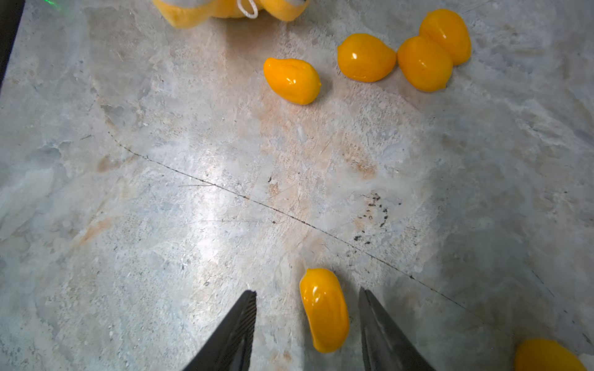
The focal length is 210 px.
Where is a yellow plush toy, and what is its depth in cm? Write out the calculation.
Location: (184, 13)
Edges: (161, 14), (300, 14)
Apparent size = 300 - 161 = 139 px
True size ≈ 8.0 cm
Depth = focal length · true size / apparent size = 210 · 8.0 / 139 = 12.1 cm
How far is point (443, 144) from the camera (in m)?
0.141
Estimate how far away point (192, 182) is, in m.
0.143
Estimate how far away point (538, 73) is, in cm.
14.8
